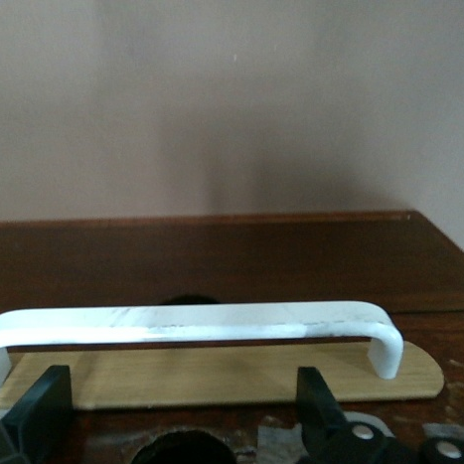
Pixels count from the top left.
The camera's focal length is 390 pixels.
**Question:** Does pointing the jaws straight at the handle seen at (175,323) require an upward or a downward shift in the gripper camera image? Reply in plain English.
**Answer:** I'd say up.

